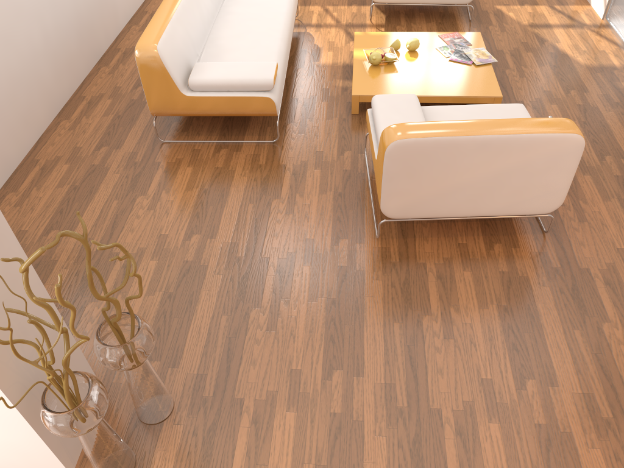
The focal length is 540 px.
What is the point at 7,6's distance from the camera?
3293mm

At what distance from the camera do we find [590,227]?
9.47 ft

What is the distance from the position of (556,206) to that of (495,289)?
1.72 ft

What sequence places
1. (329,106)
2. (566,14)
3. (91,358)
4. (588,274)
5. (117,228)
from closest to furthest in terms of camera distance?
(91,358)
(588,274)
(117,228)
(329,106)
(566,14)

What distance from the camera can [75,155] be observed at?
3514 mm

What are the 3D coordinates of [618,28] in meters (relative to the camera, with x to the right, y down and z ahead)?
(2.54, -1.70, 4.48)

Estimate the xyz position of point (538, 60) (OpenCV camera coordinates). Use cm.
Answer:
(178, -136, 425)

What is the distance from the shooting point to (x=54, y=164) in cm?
345

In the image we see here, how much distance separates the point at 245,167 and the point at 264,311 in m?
1.14

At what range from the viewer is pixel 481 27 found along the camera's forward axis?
472cm

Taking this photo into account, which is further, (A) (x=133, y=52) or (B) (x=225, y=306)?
(A) (x=133, y=52)

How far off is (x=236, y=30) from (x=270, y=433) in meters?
2.95

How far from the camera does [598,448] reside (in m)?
2.04

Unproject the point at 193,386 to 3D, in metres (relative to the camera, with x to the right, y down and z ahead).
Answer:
(-0.50, 0.64, 2.28)

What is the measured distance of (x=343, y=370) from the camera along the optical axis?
231cm

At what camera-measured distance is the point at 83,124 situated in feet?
12.4

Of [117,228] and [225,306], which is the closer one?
[225,306]

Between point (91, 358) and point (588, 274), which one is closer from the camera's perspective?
point (91, 358)

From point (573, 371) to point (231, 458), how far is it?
4.75 feet

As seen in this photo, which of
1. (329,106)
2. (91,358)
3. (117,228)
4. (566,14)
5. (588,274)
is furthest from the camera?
(566,14)

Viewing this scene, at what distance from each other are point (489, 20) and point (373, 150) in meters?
2.73

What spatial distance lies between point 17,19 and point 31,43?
0.18 metres

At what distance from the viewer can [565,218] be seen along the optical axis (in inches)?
116
